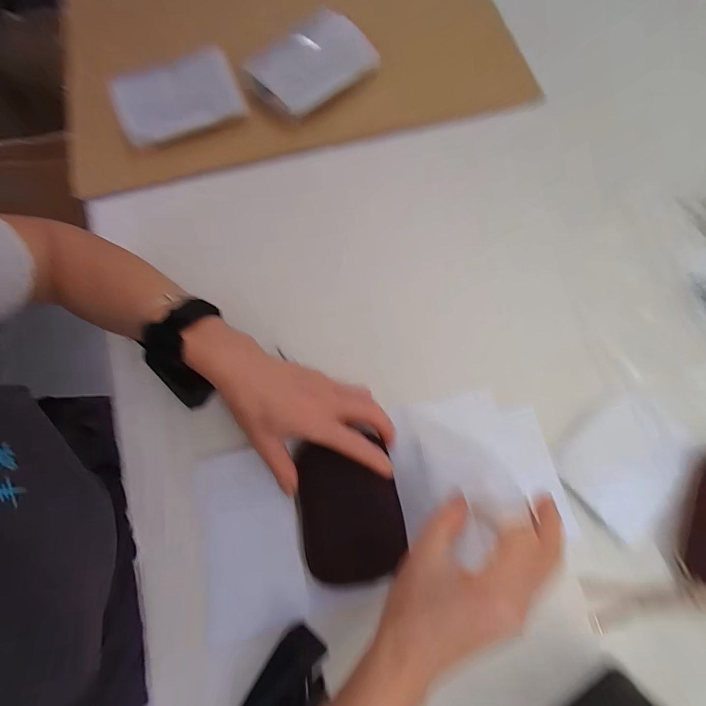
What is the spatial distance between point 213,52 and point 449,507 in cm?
54.0

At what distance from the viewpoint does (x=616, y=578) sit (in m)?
0.308

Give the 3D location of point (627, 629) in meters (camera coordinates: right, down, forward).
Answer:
(0.222, 0.223, 0.298)

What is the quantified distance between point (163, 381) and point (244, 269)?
249mm

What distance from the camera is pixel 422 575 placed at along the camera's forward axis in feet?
0.740

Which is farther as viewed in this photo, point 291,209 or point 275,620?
point 291,209

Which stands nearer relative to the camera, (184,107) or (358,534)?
(358,534)

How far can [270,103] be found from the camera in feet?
1.473

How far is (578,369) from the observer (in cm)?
37.9

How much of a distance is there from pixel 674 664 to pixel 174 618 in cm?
40.3

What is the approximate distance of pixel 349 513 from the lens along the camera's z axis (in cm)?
30.5

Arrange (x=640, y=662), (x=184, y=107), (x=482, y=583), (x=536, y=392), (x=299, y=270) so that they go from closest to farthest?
(x=482, y=583), (x=640, y=662), (x=536, y=392), (x=184, y=107), (x=299, y=270)

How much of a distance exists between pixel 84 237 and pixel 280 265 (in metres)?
0.265

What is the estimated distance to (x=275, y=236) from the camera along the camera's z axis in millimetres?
510

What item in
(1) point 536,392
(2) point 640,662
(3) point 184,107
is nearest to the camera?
(2) point 640,662

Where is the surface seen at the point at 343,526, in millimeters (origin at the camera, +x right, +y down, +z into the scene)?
(-8, 143, 305)

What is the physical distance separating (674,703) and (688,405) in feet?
0.761

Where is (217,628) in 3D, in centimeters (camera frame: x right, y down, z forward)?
(-11.1, 22.6, 30.3)

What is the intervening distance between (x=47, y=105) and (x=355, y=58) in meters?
0.710

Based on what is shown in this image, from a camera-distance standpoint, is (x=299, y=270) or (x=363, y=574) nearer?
(x=363, y=574)

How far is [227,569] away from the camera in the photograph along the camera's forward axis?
324mm

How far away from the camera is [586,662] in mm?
285

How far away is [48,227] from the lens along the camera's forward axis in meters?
0.299
